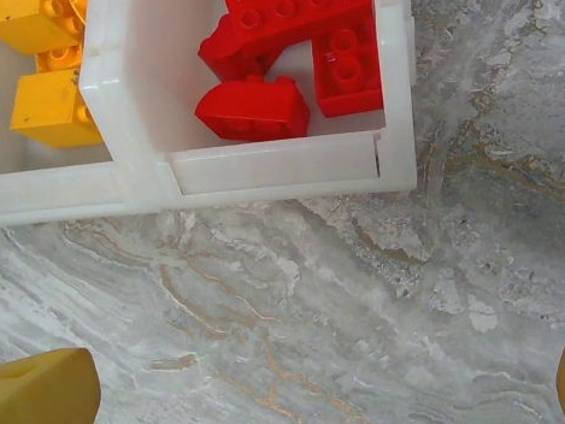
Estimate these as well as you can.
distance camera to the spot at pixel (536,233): 7.9 inches
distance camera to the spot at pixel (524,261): 7.9 inches
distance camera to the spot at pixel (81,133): 10.4 inches
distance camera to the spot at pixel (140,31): 7.9 inches
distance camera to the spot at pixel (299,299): 9.0 inches
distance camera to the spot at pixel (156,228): 10.3 inches
